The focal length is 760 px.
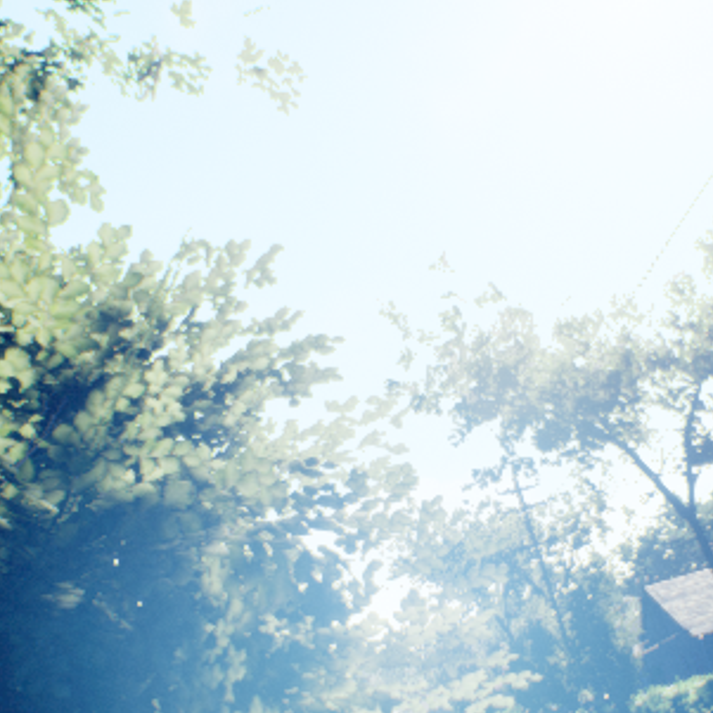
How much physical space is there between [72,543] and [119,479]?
12.7 inches

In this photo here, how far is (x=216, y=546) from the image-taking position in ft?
9.08

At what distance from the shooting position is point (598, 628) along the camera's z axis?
26713 mm

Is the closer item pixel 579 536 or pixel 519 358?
pixel 519 358

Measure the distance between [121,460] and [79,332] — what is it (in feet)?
1.67

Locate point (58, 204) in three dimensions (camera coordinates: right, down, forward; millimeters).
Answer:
(-868, -419, 2542)

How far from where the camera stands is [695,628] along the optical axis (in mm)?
44149

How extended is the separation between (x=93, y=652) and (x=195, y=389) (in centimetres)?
140

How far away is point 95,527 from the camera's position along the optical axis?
2.70 m

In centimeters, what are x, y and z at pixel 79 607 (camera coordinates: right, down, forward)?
(-101, 95, 286)

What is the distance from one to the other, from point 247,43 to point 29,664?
9519 millimetres

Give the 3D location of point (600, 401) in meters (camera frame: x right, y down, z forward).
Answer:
(10.86, 2.07, 32.57)

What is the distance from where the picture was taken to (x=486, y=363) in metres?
30.0

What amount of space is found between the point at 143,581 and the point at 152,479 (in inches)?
14.4

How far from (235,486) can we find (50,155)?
131cm

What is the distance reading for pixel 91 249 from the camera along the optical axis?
2.59 metres

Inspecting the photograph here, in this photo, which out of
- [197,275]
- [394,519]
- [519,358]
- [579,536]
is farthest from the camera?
[579,536]

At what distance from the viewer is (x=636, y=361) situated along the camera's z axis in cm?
3313

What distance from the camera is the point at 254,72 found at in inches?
425

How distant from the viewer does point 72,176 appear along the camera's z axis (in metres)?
2.55

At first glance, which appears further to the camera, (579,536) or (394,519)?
(579,536)

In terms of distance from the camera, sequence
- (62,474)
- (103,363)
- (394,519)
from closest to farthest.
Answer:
(62,474), (394,519), (103,363)
